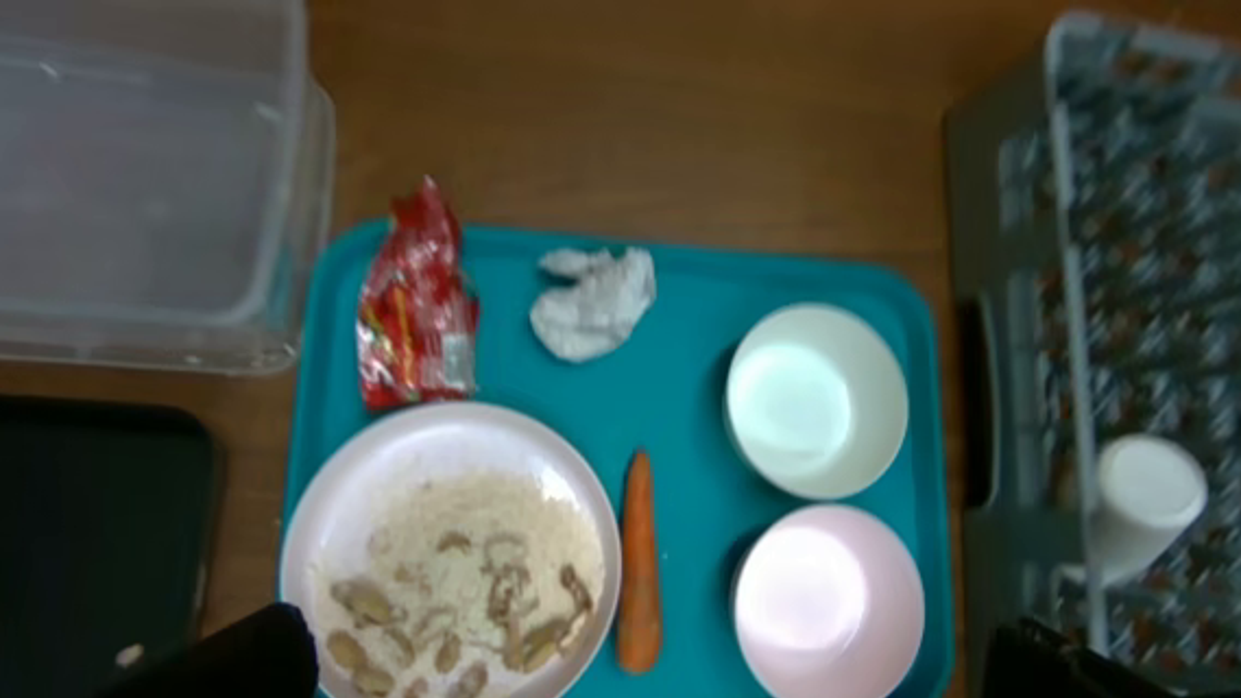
Carrying the white cup to the red wrapper means a horizontal move to the left in the frame.
The way the red wrapper must go, vertically in the frame, to land at the white cup is down.
The horizontal direction the black tray seen at column 62, row 544 must move in the image to reach the red wrapper is right.
